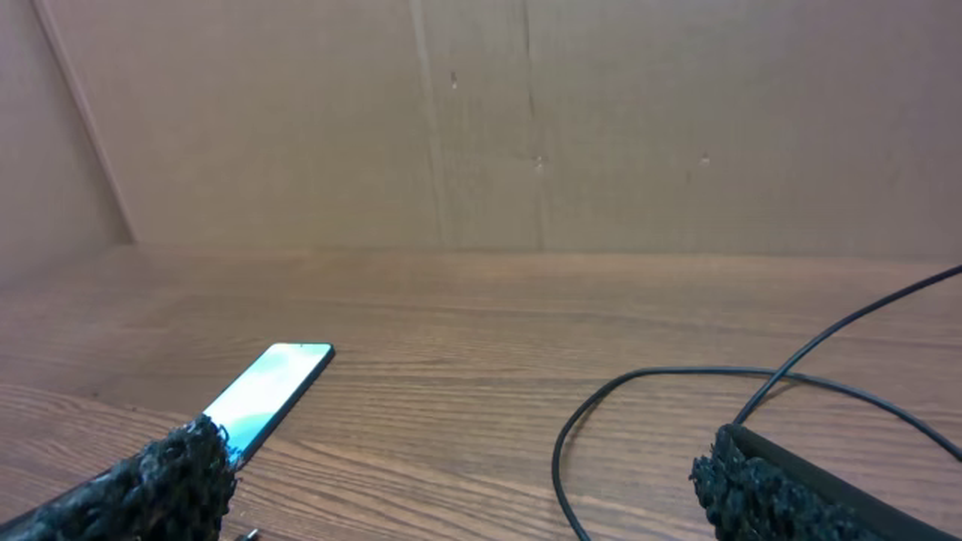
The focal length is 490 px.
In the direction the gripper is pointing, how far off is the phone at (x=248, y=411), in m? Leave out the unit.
0.250
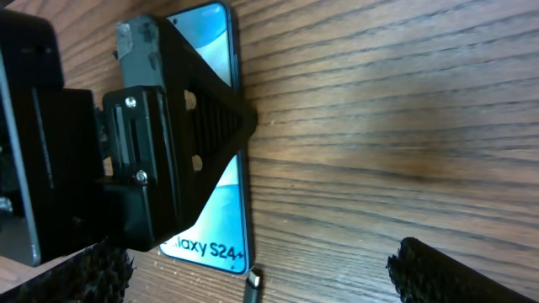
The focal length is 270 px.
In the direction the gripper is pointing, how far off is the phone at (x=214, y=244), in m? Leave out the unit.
0.062
